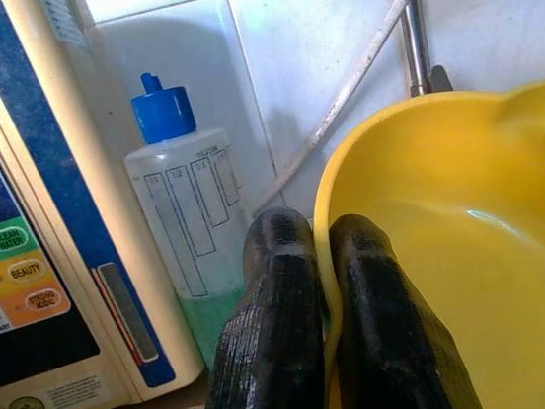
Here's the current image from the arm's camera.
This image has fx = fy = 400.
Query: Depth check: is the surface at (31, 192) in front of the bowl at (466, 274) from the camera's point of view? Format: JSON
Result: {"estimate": false}
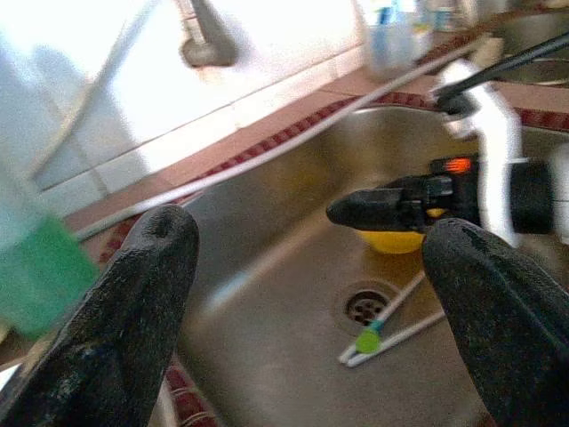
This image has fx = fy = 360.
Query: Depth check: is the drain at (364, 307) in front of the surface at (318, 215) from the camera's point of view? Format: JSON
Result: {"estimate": true}
